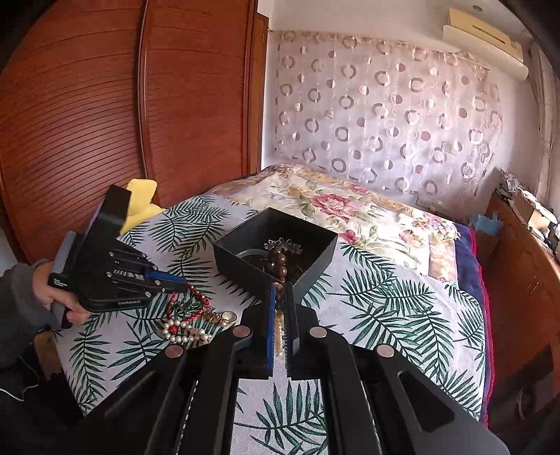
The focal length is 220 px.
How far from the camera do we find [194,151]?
3.360 feet

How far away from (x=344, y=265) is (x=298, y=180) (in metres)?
1.093

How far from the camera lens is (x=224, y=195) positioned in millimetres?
1023

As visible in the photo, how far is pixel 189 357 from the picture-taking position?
6.7 cm

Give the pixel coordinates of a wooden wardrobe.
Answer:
(105, 105)

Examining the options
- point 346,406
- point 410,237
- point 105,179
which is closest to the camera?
point 346,406

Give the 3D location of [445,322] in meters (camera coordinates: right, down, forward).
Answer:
(0.248, 0.128, 0.231)

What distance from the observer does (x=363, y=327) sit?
0.241 meters

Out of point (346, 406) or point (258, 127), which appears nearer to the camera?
point (346, 406)

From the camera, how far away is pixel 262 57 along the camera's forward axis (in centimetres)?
162.6

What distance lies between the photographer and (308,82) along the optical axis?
1719 mm

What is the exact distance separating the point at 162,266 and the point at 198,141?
3.055 feet

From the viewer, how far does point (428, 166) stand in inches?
60.53

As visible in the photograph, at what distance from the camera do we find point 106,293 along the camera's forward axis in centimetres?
15.5

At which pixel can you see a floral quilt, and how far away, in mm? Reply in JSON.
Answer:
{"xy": [350, 210], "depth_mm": 1116}

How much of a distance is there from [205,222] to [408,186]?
195.6 centimetres

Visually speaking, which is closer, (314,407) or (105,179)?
(314,407)

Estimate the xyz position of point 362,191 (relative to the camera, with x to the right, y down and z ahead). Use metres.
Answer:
(0.547, -0.289, 1.319)

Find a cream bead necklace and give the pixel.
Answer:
(279,322)

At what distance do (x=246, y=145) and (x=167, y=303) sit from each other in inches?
51.47
